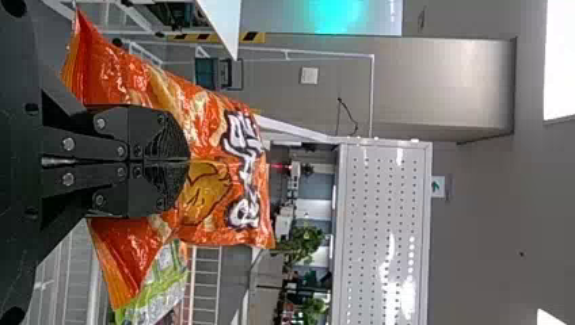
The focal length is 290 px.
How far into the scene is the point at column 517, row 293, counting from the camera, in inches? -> About 78.7 in from the camera.
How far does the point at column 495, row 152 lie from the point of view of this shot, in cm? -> Around 231.6 cm.
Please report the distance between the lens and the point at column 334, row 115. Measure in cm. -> Roughly 224.3 cm from the viewpoint.
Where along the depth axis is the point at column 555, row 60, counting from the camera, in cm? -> Around 180.6 cm.
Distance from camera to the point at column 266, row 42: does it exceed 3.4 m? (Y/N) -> N
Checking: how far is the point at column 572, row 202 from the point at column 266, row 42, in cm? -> About 223.2 cm, straight-line.
